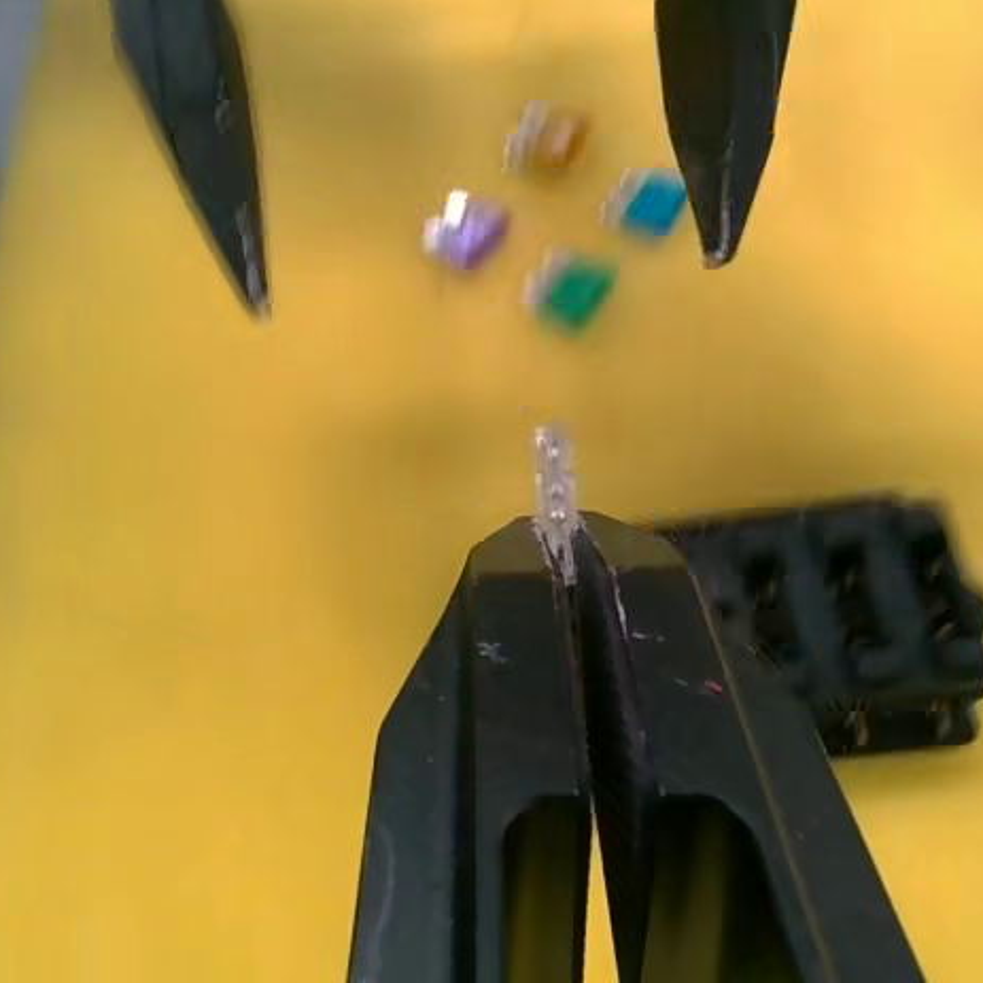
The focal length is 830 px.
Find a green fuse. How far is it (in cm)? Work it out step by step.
Location: (572, 283)
Opposite edges: (552, 318), (582, 258)
Size in pixels = √((582 − 552)² + (318 − 258)²) = 67 px
True size ≈ 1.8 cm
Distance from the camera = focal length × true size / size in pixels = 830 × 1.8 / 67 = 22.3 cm
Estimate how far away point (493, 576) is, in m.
0.07
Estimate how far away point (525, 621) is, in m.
0.07
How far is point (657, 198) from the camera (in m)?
0.22
